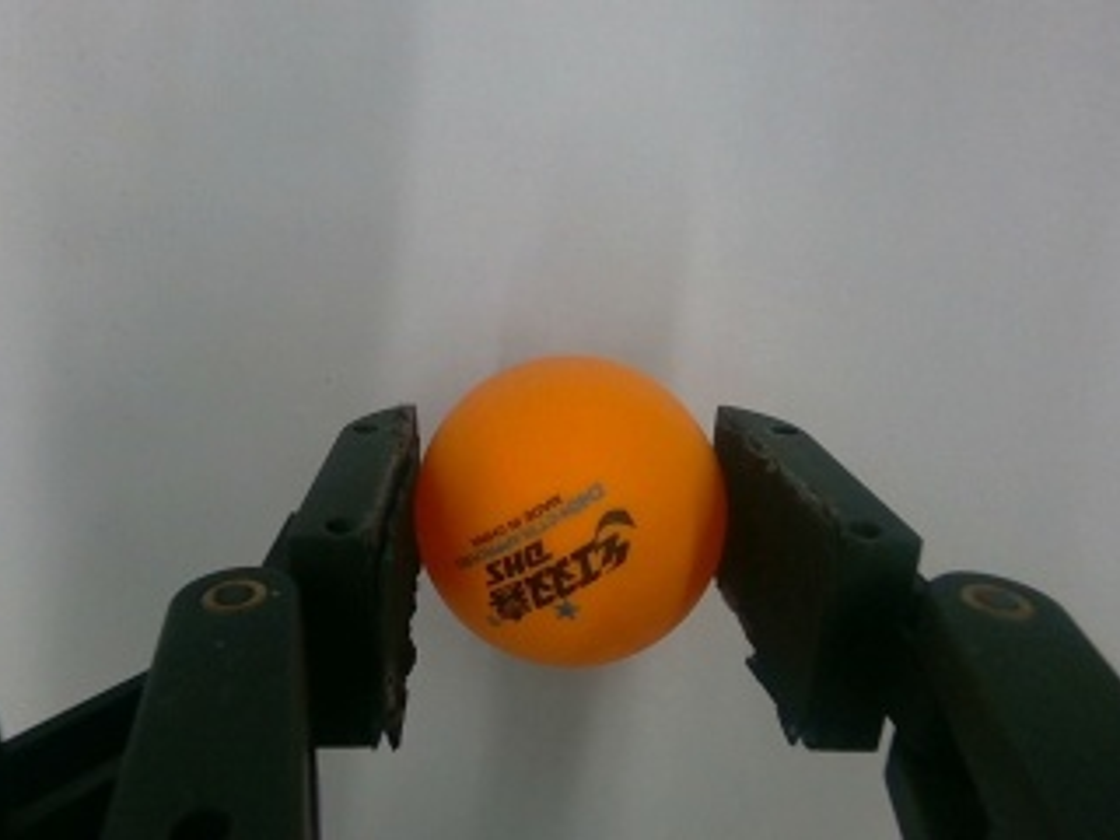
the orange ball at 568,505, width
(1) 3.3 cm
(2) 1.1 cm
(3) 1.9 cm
1

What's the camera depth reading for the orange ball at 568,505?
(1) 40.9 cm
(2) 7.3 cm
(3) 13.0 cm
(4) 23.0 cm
2

